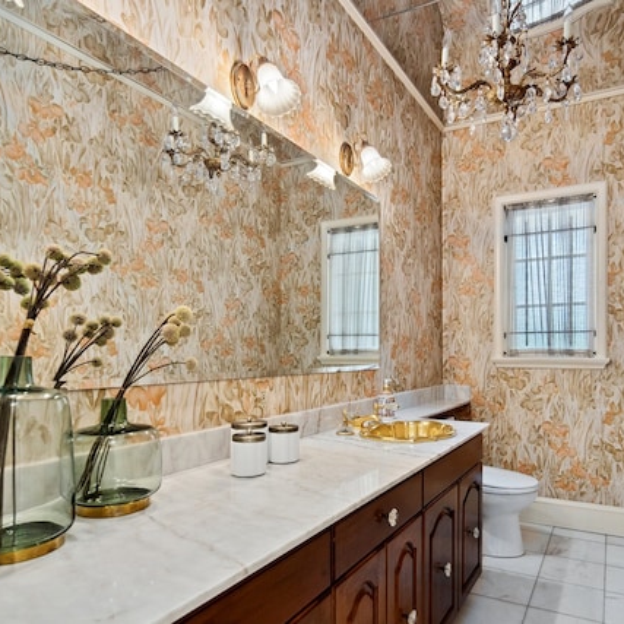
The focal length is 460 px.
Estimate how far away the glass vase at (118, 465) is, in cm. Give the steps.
Edges: (112, 398), (112, 517)
Real span: about 27.2 cm
Span in pixels = 517 - 398 = 119 px
Depth = focal length * real span / span in pixels = 460 * 27.2 / 119 = 105.1 cm
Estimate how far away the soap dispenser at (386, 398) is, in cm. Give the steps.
Edges: (383, 378), (391, 419)
Real span: about 20.3 cm
Span in pixels = sqrt((391 - 383)^2 + (419 - 378)^2) = 42 px
Depth = focal length * real span / span in pixels = 460 * 20.3 / 42 = 222.3 cm
